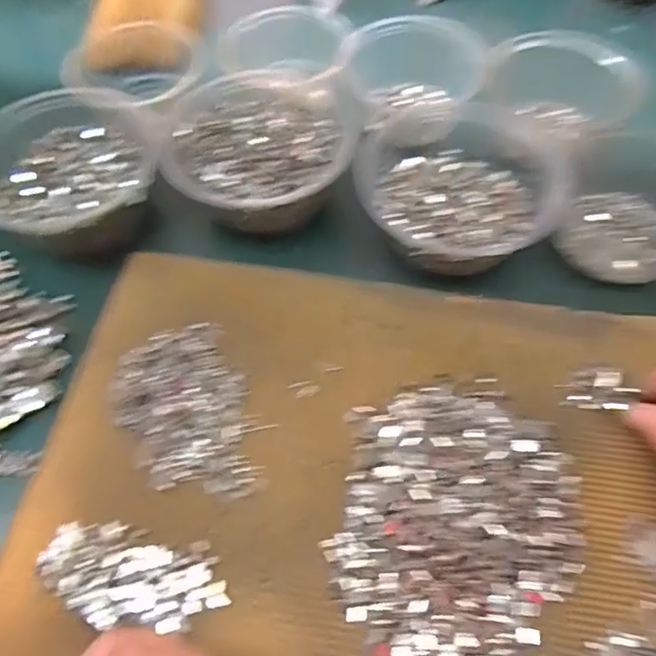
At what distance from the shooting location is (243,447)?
0.34 m

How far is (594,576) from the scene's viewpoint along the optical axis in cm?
29.9

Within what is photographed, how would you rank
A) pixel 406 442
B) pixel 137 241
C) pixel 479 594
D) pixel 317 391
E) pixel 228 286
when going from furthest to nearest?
pixel 137 241, pixel 228 286, pixel 317 391, pixel 406 442, pixel 479 594

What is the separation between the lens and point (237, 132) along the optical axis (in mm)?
410

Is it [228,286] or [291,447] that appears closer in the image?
[291,447]

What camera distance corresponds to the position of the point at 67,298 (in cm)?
40.9

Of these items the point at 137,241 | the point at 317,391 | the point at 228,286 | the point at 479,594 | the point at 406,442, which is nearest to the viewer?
the point at 479,594

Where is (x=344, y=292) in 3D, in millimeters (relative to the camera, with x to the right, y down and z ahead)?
(12, -25, 390)

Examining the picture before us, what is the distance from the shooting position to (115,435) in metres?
0.35

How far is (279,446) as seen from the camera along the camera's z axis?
1.113 feet

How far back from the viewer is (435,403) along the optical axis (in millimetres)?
344

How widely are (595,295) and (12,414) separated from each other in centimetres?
41.6

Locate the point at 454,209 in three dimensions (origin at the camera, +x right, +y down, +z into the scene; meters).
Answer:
(0.088, -0.082, 0.389)

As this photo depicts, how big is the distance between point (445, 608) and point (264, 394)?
158 mm

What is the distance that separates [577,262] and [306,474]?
0.817 feet

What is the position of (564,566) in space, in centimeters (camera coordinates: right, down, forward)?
(12.5, 12.7, 29.7)

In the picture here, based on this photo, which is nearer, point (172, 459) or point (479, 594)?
point (479, 594)

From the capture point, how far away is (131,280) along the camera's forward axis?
390 mm

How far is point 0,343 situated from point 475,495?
1.026 feet

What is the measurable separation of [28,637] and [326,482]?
18.1 centimetres

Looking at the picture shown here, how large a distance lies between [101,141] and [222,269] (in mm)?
156

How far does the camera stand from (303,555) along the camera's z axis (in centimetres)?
30.4

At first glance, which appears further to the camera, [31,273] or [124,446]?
[31,273]
